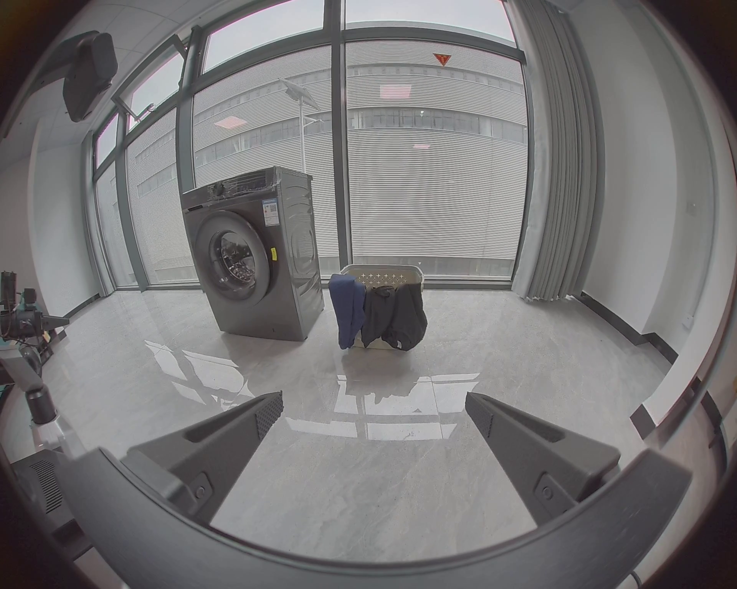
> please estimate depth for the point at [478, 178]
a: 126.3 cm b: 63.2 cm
a
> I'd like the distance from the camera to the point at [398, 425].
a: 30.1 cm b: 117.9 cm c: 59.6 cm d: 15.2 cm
c
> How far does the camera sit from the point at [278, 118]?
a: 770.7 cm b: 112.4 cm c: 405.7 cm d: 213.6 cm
b
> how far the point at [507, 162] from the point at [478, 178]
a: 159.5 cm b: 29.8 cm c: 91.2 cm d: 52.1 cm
b
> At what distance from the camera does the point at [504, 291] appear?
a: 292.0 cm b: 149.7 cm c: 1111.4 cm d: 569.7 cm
b
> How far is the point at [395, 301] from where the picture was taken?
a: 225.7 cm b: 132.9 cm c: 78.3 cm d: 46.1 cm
c
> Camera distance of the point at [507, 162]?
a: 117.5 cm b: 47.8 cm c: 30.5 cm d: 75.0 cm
a
